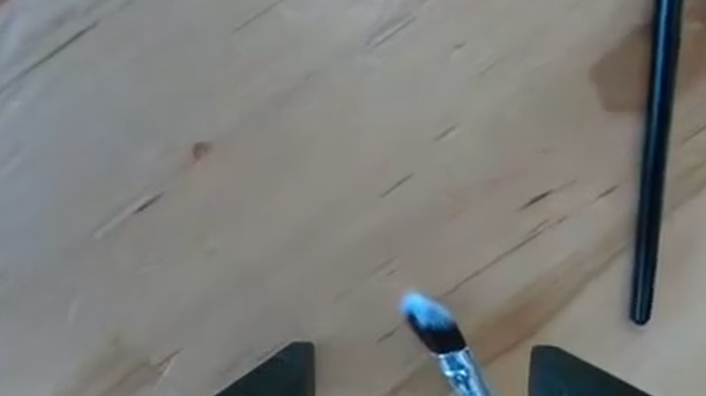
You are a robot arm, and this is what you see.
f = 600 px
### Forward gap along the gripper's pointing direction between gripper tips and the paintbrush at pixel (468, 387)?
about 1.0 centimeters

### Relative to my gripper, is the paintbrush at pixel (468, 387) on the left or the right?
right

